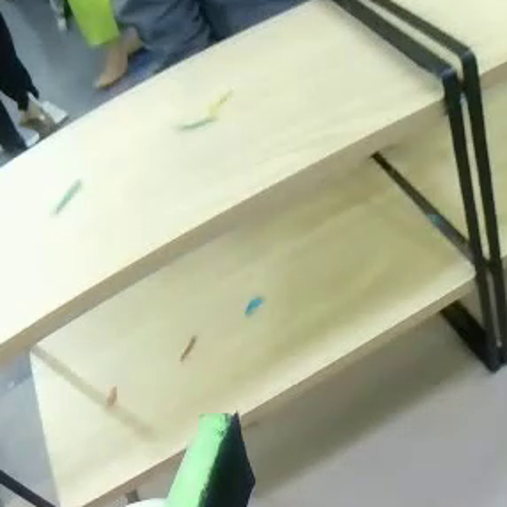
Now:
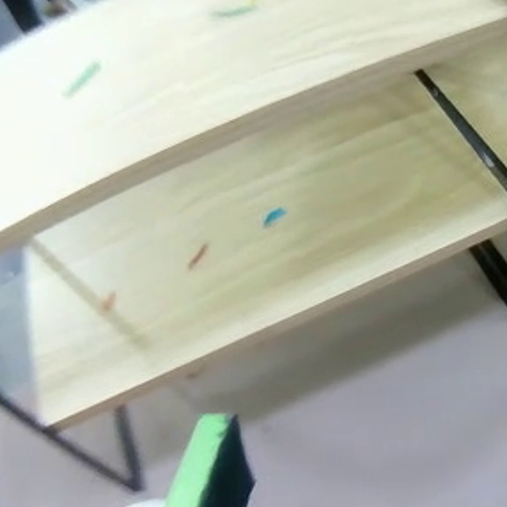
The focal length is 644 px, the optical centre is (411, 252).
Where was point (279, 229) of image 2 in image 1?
[260, 316]
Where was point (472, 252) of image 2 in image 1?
[445, 318]
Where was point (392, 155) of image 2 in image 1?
[357, 236]
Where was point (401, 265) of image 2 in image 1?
[374, 336]
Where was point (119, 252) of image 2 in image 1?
[117, 351]
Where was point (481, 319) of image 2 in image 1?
[460, 380]
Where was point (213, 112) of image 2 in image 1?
[186, 218]
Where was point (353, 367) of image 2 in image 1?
[347, 437]
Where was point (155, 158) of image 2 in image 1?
[139, 264]
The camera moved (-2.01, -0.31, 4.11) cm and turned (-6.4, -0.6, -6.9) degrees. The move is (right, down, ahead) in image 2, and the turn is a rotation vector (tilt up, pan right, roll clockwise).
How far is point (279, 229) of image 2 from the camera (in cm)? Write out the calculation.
In image 1: (260, 316)
Lens distortion: small
Corrected for the turn = (260, 316) rotated by (6.4, 0.6, 6.9) degrees = (265, 226)
Parallax in x = 265 - 279 = -14 px
Pixels from centre = 265 - 411 = -146 px
Depth = (focal length * move right - pixels from centre * move ahead) / parallax = (644 * (-2.01) - (-146) * 4.11) / (-14) = (-1294.44 - (-600.06)) / (-14) = -694.38 / (-14) = 49.6 cm
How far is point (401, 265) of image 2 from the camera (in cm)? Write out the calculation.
In image 1: (374, 336)
Lens distortion: small
Corrected for the turn = (374, 336) rotated by (6.4, 0.6, 6.9) degrees = (376, 259)
Parallax in x = 376 - 401 = -25 px
Pixels from centre = 376 - 411 = -35 px
Depth = (focal length * move right - pixels from centre * move ahead) / parallax = (644 * (-2.01) - (-35) * 4.11) / (-25) = (-1294.44 - (-143.85)) / (-25) = -1150.59 / (-25) = 46.0 cm
